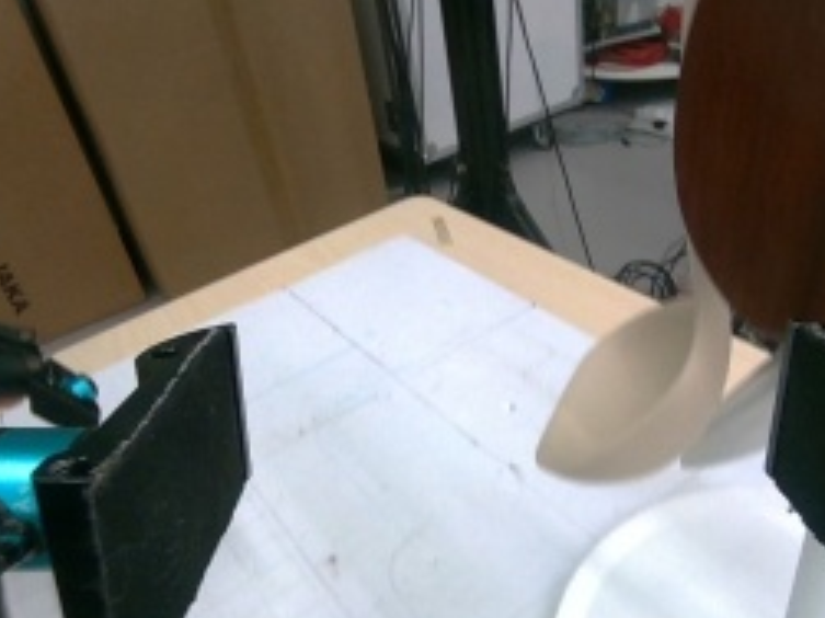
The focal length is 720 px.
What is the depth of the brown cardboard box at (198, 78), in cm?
186.2
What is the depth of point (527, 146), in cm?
258.2
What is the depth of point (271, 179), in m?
1.99
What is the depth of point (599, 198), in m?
2.19
